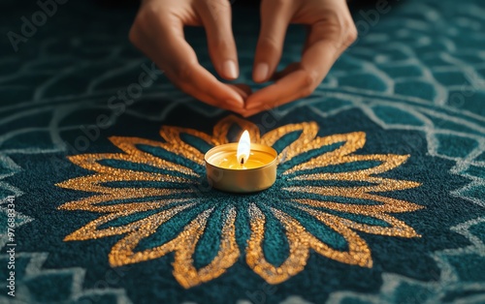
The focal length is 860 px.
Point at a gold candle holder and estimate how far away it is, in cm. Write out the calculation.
Location: (241, 172)
Edges: (206, 168), (275, 168)
Size in pixels = 275 - 206 = 69 px
Physical size ~ 4.1 cm
Distance from the camera = focal length * physical size / size in pixels = 860 * 4.1 / 69 = 51.1 cm
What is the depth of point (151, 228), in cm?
47.4
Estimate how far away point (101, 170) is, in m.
0.528
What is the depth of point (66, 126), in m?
0.591
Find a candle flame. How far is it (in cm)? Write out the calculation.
Location: (243, 148)
Edges: (241, 164), (246, 130)
Size in pixels = sqrt((246 - 241)**2 + (164 - 130)**2) = 34 px
Physical size ~ 2.0 cm
Distance from the camera = focal length * physical size / size in pixels = 860 * 2.0 / 34 = 50.6 cm
